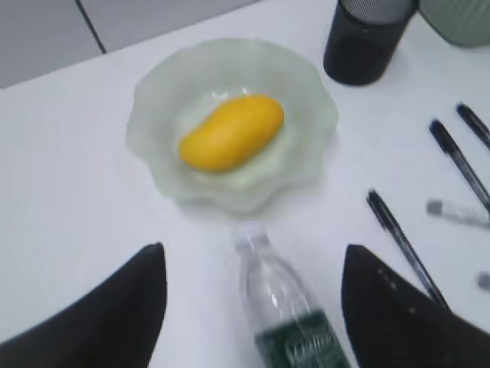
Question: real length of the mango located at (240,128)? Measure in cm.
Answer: 10.9 centimetres

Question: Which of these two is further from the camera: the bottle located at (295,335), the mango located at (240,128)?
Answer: the mango

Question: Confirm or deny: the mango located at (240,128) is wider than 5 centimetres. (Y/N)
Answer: Y

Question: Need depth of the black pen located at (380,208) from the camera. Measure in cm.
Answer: 38.0 centimetres

